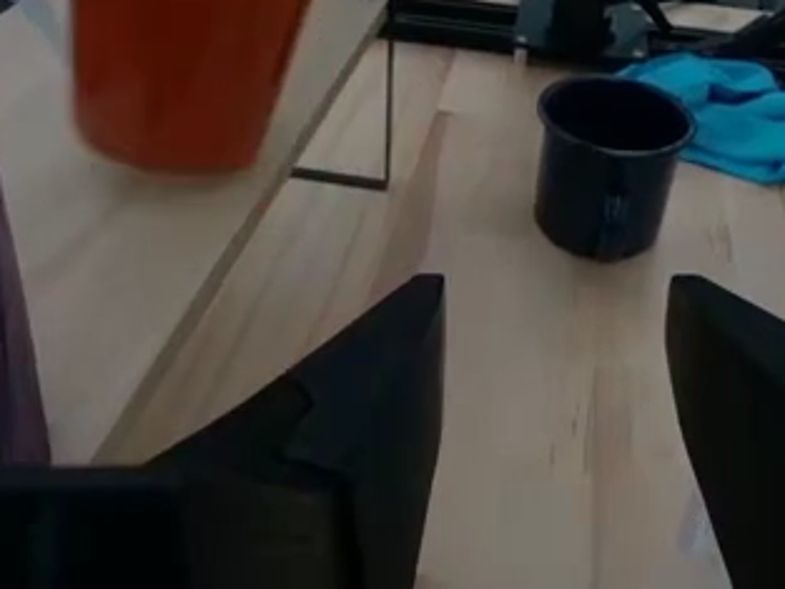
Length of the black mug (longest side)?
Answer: 12.5 cm
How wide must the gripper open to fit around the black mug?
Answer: 8.5 cm
